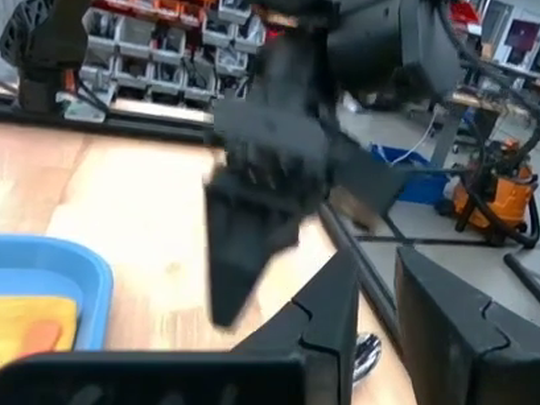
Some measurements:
What's the distance from my viewpoint to pixel (239, 313), in inches?
9.5
the depth at pixel (412, 228), in inches?
96.8
Is pixel (449, 149) or is pixel (435, 244) the farther one from the camera?
pixel (449, 149)
Less than 5 in between the lens and pixel (429, 3)? Return a boolean.
false
For this image, is pixel (124, 206) less than 34 in away from the camera? Return a boolean.
true
Can you tell how far pixel (349, 54) is from the camera, in inches?
9.8
